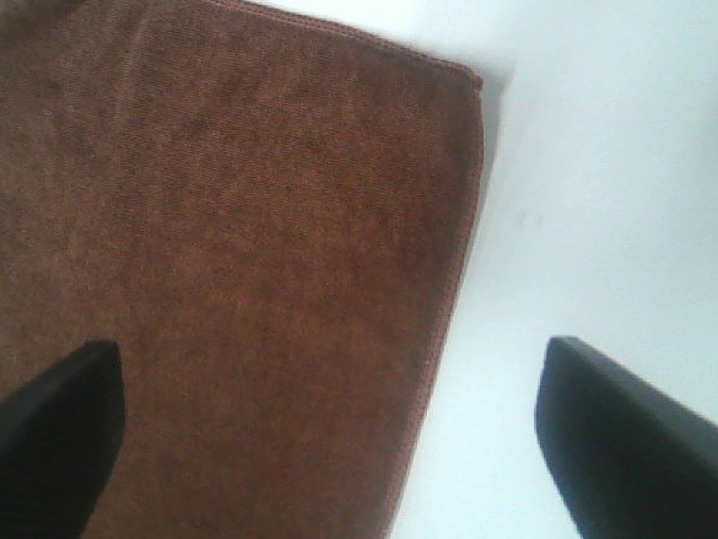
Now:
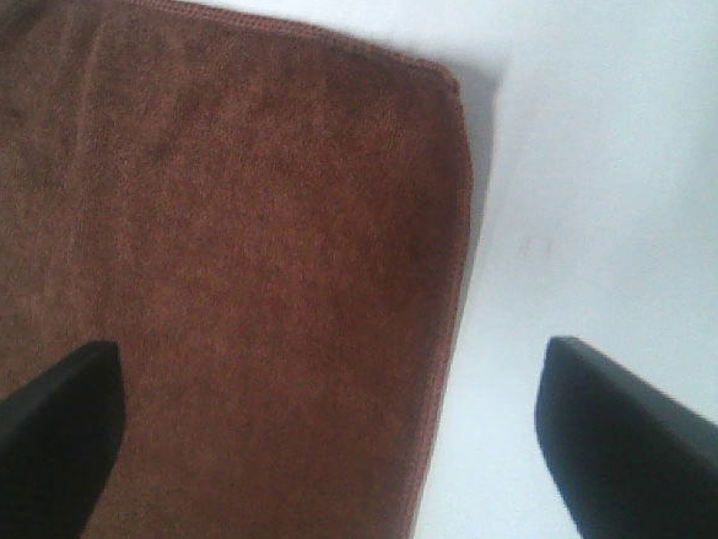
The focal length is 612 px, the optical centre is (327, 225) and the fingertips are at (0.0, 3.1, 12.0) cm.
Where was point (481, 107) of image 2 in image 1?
[490, 103]
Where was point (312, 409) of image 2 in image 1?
[325, 358]
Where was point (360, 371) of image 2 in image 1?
[371, 324]
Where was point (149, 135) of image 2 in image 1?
[187, 112]
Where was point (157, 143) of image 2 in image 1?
[194, 119]
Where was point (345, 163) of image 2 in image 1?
[369, 145]
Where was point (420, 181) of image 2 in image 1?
[436, 162]
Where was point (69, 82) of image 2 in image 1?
[110, 60]
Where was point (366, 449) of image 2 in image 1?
[373, 394]
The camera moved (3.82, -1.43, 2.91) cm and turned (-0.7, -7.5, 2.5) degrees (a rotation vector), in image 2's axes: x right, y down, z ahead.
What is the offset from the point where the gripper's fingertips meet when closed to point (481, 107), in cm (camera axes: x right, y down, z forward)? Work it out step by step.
Same point in image 1: (490, 103)
Lens distortion: small
With the camera's turn undone = (490, 103) rotated by (0.7, 7.5, -2.5) degrees = (574, 80)
Shift in x = 574 − 481 = 93 px
Pixels from centre = 574 − 327 = 247 px
Depth = (focal length × move right − pixels from centre × move ahead) ÷ shift = (612 × 3.82 − 247 × 2.91) ÷ 93 = (2337.84 − 718.77) ÷ 93 = 1619.07 ÷ 93 = 17.4 cm
Right of the camera = (x − centre x) × depth ÷ focal length = (481 − 327) × 17.4 ÷ 612 = 4.4 cm
Down from the camera = (y − centre y) × depth ÷ focal length = (107 − 225) × 17.4 ÷ 612 = -3.4 cm
From the fingertips = (right, down, depth) − fingertips = (4.4, -3.4, 17.4) − (0.0, 3.1, 12.0) = (4.4, -6.5, 5.4) cm
Between the fingers? no
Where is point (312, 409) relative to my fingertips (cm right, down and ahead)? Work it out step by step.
Same point in image 1: (325, 358)
Lens distortion: small
With the camera's turn undone = (325, 358) rotated by (0.7, 7.5, -2.5) degrees = (411, 350)
Shift in x = 411 − 312 = 99 px
Pixels from centre = 411 − 327 = 84 px
Depth = (focal length × move right − pixels from centre × move ahead) ÷ shift = (612 × 3.82 − 84 × 2.91) ÷ 99 = (2337.84 − 244.44) ÷ 99 = 2093.4 ÷ 99 = 21.1 cm
Right of the camera = (x − centre x) × depth ÷ focal length = (312 − 327) × 21.1 ÷ 612 = -0.5 cm
Down from the camera = (y − centre y) × depth ÷ focal length = (409 − 225) × 21.1 ÷ 612 = 6.3 cm
From the fingertips = (right, down, depth) − fingertips = (-0.5, 6.3, 21.1) − (0.0, 3.1, 12.0) = (-0.5, 3.2, 9.1) cm
Between the fingers? no
